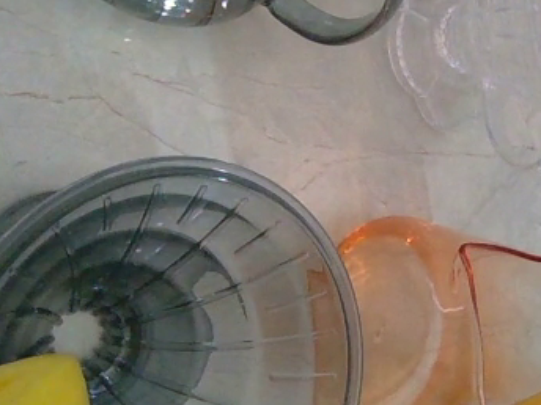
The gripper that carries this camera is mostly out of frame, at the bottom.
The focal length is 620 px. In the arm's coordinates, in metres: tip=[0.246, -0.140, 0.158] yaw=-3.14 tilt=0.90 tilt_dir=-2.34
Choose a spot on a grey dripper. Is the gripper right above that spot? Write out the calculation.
Grey dripper: pixel (142, 325)
Spot straight below the gripper: (59, 315)
Error right in the image ~ 0.026 m
Error up in the image ~ -0.005 m
Image right, in the arm's axes = (cos(yaw), sin(yaw)) = (cos(-3.14), sin(-3.14)) = (-1.000, -0.002)
Image up, in the arm's axes = (-sin(yaw), cos(yaw)) = (0.002, -1.000)
Move = error right * image right + error up * image up = 0.026 * (-1.000, -0.002) + (-0.005) * (0.002, -1.000) = (-0.026, 0.005) m
New position = tip + move = (0.246, -0.140) + (-0.026, 0.005) = (0.220, -0.135) m
Distance to move = sqrt((-0.026)**2 + 0.005**2) = 0.026 m
Lined up (within 0.02 m)? 0.026 >= 0.02, so no
